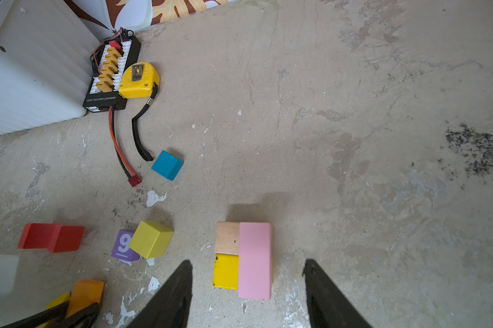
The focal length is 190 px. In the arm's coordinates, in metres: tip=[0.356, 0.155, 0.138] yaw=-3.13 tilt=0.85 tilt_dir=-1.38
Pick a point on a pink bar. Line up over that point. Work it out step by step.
Pink bar: at (255, 258)
Spot straight below the gripper: (263, 257)
Gap right in the image ~ -0.008 m
Gap up in the image ~ -0.001 m
Image right, in the arm's axes = (cos(yaw), sin(yaw)) = (cos(-3.13), sin(-3.13)) = (-1.000, -0.012)
Image up, in the arm's axes = (-sin(yaw), cos(yaw)) = (0.012, -1.000)
Move = gap right * image right + gap up * image up = -0.008 * (-1.000, -0.012) + (-0.001) * (0.012, -1.000) = (0.008, 0.001) m
Goal = tip + move = (0.356, 0.155) + (0.008, 0.001) = (0.364, 0.156) m
Length of the move = sqrt(0.008**2 + 0.001**2) = 0.008 m
Lined up before the move (within 0.02 m)? 0.008 < 0.02, so yes
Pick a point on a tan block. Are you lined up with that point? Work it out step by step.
Tan block: at (227, 238)
Spot straight below the gripper: (263, 257)
Gap right in the image ~ -0.039 m
Gap up in the image ~ 0.016 m
Image right, in the arm's axes = (cos(yaw), sin(yaw)) = (cos(-3.13), sin(-3.13)) = (-1.000, -0.012)
Image up, in the arm's axes = (-sin(yaw), cos(yaw)) = (0.012, -1.000)
Move = gap right * image right + gap up * image up = -0.039 * (-1.000, -0.012) + 0.016 * (0.012, -1.000) = (0.039, -0.016) m
Goal = tip + move = (0.356, 0.155) + (0.039, -0.016) = (0.395, 0.139) m
Length of the move = sqrt(0.039**2 + (-0.016)**2) = 0.042 m
Lined up (within 0.02 m)? 0.042 >= 0.02, so no
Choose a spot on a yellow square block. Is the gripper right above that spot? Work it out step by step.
Yellow square block: at (225, 271)
Spot straight below the gripper: (263, 257)
Gap right in the image ~ -0.040 m
Gap up in the image ~ -0.013 m
Image right, in the arm's axes = (cos(yaw), sin(yaw)) = (cos(-3.13), sin(-3.13)) = (-1.000, -0.012)
Image up, in the arm's axes = (-sin(yaw), cos(yaw)) = (0.012, -1.000)
Move = gap right * image right + gap up * image up = -0.040 * (-1.000, -0.012) + (-0.013) * (0.012, -1.000) = (0.040, 0.013) m
Goal = tip + move = (0.356, 0.155) + (0.040, 0.013) = (0.396, 0.168) m
Length of the move = sqrt(0.040**2 + 0.013**2) = 0.042 m
Lined up (within 0.02 m)? 0.042 >= 0.02, so no
